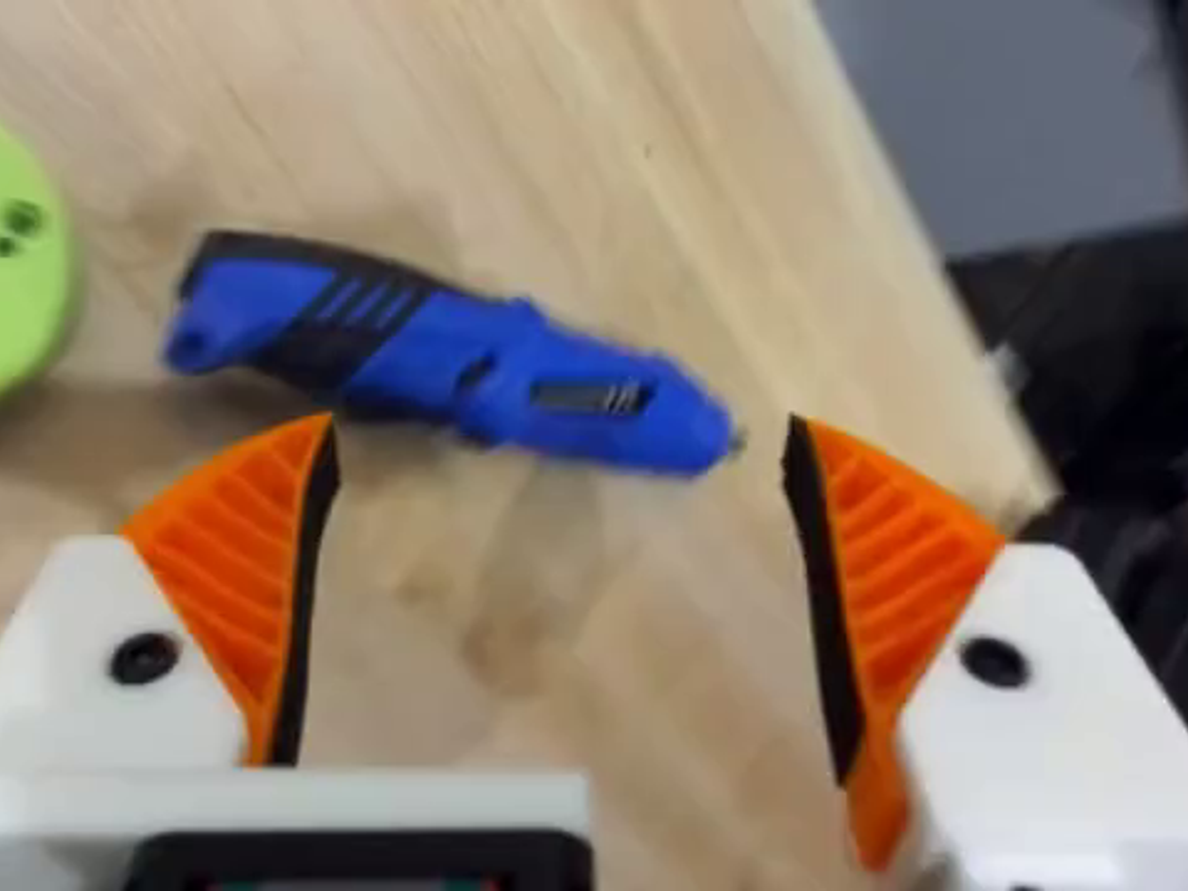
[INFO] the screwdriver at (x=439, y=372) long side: 206 millimeters
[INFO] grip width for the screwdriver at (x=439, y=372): 46 millimeters
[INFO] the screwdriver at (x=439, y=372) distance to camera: 293 millimeters
